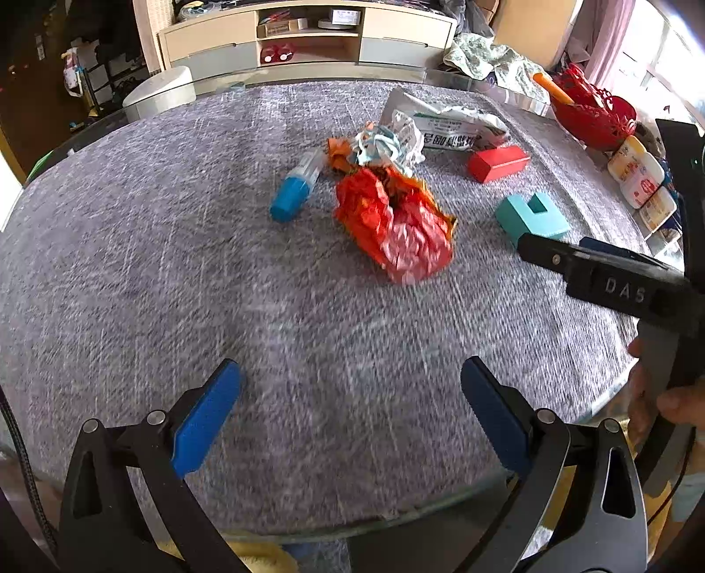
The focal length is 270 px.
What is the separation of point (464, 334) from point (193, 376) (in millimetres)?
143

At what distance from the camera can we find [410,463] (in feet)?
0.342

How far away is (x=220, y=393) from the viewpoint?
0.298ft

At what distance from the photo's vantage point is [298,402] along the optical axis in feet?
0.374

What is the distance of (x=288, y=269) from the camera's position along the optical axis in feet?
0.474

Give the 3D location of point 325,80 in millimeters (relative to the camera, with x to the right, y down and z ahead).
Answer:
(-42, -300, 318)

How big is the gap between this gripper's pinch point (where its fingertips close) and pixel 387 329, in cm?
2.1

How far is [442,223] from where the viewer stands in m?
0.137

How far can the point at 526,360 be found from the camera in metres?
0.132

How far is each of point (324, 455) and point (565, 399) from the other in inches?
5.87

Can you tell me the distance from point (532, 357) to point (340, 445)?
4.75 inches

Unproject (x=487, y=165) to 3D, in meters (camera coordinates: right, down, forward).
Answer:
(0.108, -0.095, 0.185)

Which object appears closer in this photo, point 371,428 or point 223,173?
point 371,428

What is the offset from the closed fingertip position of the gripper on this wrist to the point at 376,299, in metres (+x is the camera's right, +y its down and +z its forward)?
(0.012, -0.026, 0.011)

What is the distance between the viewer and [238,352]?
0.120 metres

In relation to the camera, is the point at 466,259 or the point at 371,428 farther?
the point at 466,259

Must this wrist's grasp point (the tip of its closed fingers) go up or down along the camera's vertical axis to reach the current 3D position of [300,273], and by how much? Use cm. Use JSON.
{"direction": "up", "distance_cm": 4.0}

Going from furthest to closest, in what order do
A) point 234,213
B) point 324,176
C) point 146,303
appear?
point 324,176
point 234,213
point 146,303

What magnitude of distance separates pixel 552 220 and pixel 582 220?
9.1 cm

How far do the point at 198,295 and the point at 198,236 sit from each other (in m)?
0.043

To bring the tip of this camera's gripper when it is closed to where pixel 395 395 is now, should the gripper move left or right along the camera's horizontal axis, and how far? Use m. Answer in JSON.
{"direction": "right", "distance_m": 0.020}

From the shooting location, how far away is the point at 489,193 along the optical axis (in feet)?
0.640

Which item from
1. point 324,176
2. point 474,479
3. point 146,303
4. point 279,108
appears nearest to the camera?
point 474,479

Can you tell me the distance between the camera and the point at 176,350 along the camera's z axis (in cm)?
11.7

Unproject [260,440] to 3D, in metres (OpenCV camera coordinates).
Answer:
(-0.042, 0.071, 0.102)

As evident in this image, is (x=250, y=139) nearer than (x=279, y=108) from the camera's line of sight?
Yes

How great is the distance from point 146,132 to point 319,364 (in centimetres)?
32.3
